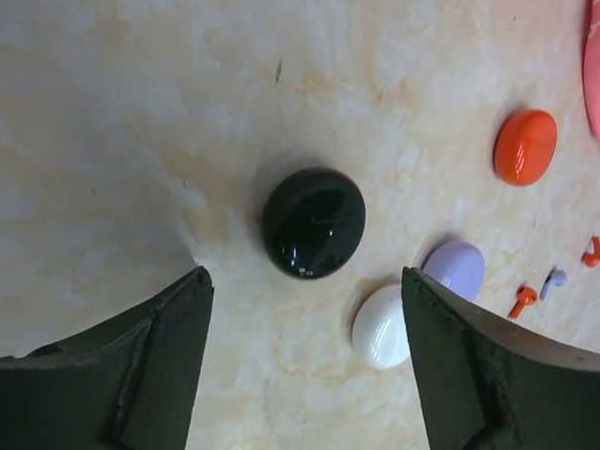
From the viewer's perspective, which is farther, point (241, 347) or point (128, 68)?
point (241, 347)

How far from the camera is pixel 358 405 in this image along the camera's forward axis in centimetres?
24.5

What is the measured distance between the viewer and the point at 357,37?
16.7 cm

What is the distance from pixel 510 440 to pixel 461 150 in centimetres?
19.1

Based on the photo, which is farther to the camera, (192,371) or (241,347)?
(241,347)

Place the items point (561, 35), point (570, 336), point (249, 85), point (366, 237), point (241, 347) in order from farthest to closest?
point (570, 336)
point (561, 35)
point (366, 237)
point (241, 347)
point (249, 85)

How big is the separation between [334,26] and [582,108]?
0.256 metres

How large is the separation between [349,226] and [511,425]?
0.109m

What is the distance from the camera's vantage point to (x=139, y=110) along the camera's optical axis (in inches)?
5.03

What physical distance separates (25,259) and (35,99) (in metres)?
0.049

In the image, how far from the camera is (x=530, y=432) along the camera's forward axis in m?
0.063

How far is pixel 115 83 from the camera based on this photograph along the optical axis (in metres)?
0.122

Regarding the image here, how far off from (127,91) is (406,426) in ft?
0.949

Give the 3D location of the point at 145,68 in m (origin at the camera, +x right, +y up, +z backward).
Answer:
(-0.050, 0.050, -0.125)

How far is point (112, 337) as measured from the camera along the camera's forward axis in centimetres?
8.5

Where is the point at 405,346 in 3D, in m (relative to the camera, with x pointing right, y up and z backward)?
(0.059, -0.068, -0.215)

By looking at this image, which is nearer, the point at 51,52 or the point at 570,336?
the point at 51,52

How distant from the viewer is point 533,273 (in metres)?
0.342

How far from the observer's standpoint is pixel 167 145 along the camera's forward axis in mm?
136

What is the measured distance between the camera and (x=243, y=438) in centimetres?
19.7

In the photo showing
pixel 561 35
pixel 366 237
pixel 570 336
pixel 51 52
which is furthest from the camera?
pixel 570 336

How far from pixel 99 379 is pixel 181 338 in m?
0.044

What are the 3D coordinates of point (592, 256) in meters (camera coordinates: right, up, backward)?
(0.304, -0.033, -0.395)
